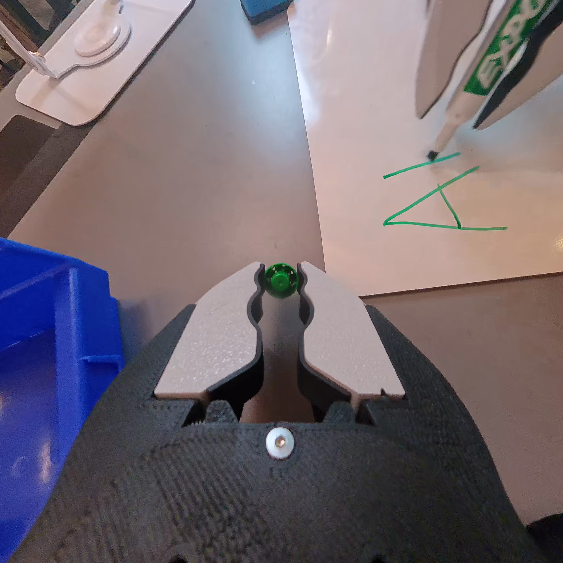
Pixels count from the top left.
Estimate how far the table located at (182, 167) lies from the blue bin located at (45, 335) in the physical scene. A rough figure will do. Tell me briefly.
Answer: ~18 cm
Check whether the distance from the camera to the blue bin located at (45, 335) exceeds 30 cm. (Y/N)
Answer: N
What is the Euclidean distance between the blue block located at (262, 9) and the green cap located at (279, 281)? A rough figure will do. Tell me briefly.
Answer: Straight line: 30 cm.
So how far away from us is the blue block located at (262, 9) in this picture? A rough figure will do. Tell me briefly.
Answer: Roughly 24 cm.
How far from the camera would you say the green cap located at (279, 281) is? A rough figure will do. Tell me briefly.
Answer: Looks like 12 cm.
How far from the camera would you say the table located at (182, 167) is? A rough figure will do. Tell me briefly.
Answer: The depth is 22 cm.
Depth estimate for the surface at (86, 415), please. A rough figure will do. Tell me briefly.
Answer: Its depth is about 12 cm.
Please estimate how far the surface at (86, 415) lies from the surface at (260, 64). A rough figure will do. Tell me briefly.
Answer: I get 31 cm.
